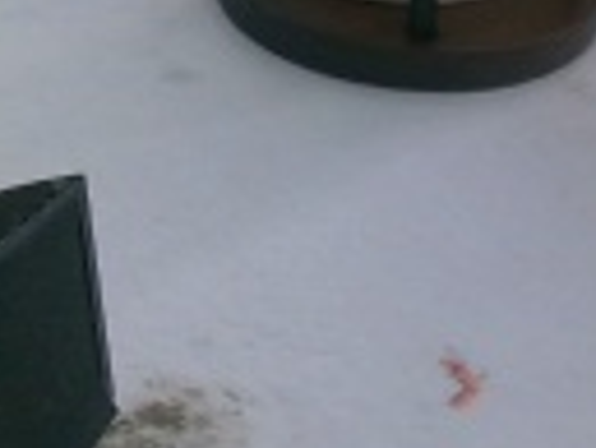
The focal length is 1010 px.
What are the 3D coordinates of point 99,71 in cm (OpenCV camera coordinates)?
(-4.5, -3.5, 24.1)

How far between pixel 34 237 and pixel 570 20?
193 millimetres

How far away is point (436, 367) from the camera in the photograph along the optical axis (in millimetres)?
172

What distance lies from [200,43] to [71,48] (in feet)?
0.098

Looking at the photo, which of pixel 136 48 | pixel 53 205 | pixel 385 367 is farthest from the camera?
pixel 136 48

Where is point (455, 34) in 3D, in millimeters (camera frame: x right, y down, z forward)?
(38, -46, 238)

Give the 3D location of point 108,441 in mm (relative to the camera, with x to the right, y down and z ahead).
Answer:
(-28, 33, 160)

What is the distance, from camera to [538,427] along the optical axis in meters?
0.163

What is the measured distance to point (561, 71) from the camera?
25.0cm

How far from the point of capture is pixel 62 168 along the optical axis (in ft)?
0.695

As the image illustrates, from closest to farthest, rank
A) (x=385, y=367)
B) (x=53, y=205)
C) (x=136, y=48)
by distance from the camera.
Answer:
(x=53, y=205), (x=385, y=367), (x=136, y=48)

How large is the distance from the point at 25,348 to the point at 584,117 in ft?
0.584

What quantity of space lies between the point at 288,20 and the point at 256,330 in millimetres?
94

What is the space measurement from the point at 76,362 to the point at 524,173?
0.142 m

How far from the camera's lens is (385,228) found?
0.200 meters

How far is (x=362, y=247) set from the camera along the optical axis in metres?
0.196

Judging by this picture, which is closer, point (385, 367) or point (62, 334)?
point (62, 334)

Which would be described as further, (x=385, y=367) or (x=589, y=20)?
(x=589, y=20)

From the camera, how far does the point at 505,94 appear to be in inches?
9.44

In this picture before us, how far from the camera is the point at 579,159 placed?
22.1cm

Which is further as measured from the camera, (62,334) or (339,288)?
(339,288)

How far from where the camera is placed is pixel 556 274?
0.626 ft
